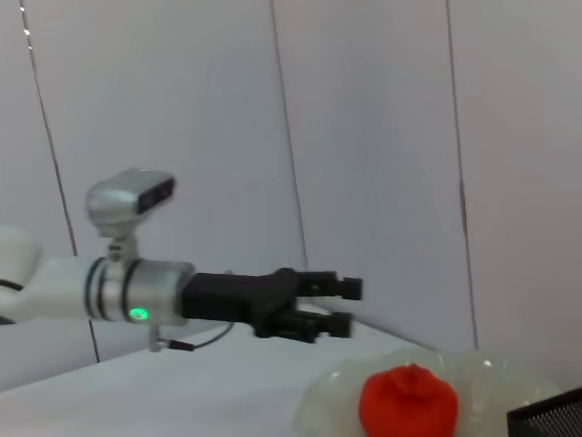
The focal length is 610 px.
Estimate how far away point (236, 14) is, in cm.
89.6
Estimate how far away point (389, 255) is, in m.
0.790
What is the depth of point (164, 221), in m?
0.886
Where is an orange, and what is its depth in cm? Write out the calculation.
Position in the image: (408, 408)
Endpoints: (358, 409), (457, 409)
Apparent size = 457 − 358 = 99 px
True size ≈ 8.3 cm
Distance from the camera = focal length × true size ÷ apparent size = 610 × 8.3 ÷ 99 = 51.1 cm
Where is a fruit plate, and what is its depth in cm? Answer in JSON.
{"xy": [335, 408], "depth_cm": 57.8}
